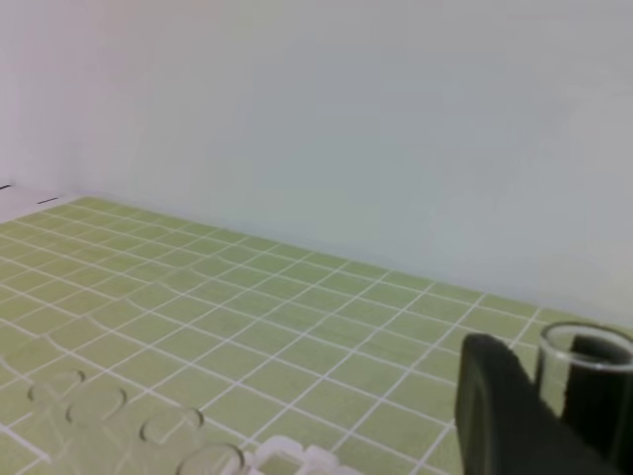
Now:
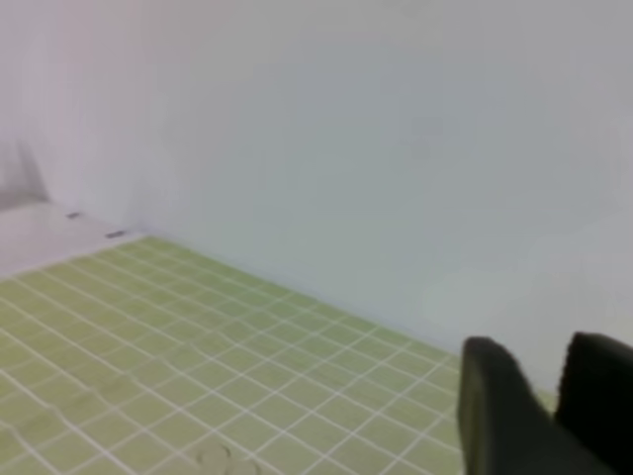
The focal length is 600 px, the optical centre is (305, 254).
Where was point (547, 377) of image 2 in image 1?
[553, 292]
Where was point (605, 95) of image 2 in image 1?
out of view
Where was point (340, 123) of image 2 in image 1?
[282, 18]
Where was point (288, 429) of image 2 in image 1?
[242, 380]
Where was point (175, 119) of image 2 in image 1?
[96, 51]
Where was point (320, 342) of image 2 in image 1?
[283, 283]
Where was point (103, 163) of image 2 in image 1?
[27, 121]
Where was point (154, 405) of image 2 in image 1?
[74, 368]
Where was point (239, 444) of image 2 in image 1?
[180, 403]
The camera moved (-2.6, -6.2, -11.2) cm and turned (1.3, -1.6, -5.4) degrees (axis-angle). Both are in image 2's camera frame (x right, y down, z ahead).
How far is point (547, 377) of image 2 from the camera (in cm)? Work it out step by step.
Same point in image 1: (553, 292)
Lens distortion: small
Without the rotation = (553, 292) rotated by (-1.3, 1.6, 5.4) degrees = (568, 331)
Shift in y = 331 − 377 = -46 px
Pixels from centre = 331 − 254 = 77 px
Depth = (focal length × move down − pixels from centre × move ahead) ÷ shift = (600 × (-6.2) − 77 × (-11.2)) ÷ (-46) = (-3720 − (-862.4)) ÷ (-46) = -2857.6 ÷ (-46) = 62.1 cm
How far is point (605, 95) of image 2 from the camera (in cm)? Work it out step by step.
Same point in image 1: out of view, so can't triangulate
Estimated depth ≈ 51.6 cm
